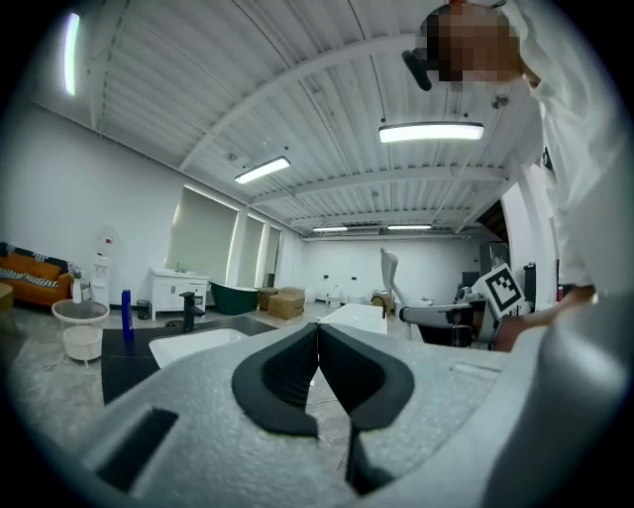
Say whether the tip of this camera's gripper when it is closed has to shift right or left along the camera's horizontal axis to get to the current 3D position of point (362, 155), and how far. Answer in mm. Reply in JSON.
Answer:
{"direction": "right", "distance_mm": 682}

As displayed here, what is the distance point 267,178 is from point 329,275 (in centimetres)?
399.5

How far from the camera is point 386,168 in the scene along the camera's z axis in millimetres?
2251

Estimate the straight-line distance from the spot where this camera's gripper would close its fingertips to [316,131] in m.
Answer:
2.294

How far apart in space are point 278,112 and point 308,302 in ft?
17.487

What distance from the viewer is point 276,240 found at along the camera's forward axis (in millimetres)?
5239

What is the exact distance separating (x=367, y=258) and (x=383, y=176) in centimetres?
332.1

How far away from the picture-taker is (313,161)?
2.319 m

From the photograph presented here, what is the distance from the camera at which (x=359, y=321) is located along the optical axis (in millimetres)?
1711

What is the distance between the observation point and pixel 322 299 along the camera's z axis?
5640 millimetres

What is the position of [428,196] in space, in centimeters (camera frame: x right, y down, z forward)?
(250.7, -119.3, 283.4)

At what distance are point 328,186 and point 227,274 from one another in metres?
3.245

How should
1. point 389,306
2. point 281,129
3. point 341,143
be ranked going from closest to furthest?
point 281,129, point 341,143, point 389,306

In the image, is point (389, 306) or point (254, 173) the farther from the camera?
point (389, 306)

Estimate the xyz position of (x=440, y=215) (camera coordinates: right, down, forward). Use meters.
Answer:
(3.184, -0.878, 3.200)

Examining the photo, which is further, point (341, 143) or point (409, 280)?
point (409, 280)

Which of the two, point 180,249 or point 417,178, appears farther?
point 180,249

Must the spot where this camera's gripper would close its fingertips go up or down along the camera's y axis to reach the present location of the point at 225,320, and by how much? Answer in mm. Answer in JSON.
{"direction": "down", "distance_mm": 395}

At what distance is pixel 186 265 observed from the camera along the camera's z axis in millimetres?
2549

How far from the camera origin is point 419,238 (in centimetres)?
440.5

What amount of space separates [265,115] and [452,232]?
5.862 meters

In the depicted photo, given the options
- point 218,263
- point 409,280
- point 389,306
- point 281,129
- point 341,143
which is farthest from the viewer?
point 409,280

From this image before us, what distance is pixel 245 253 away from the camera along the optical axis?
4014 millimetres

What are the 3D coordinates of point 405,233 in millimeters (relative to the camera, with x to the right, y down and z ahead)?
(3021, -546, 4699)

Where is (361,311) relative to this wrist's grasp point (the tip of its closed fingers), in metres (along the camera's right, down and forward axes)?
(0.688, 0.939, 2.145)

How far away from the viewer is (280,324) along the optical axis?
284.4cm

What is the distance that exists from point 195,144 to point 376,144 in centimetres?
282.5
